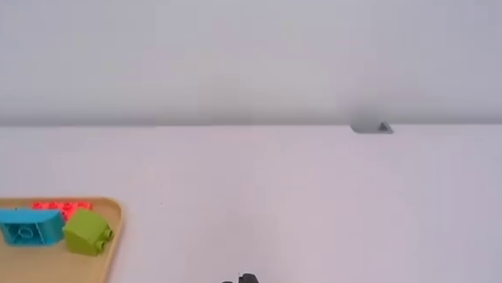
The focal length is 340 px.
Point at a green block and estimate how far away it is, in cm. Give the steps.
Position in the image: (88, 231)
Edge pixels: (72, 252), (100, 215)
Size in pixels = √((100 − 72)² + (252 − 215)²) = 46 px
Actual size ≈ 4.3 cm
Distance from the camera = focal length × actual size / size in pixels = 340 × 4.3 / 46 = 31.8 cm
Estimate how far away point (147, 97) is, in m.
0.55
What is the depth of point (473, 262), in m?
0.33
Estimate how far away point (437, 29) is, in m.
0.51
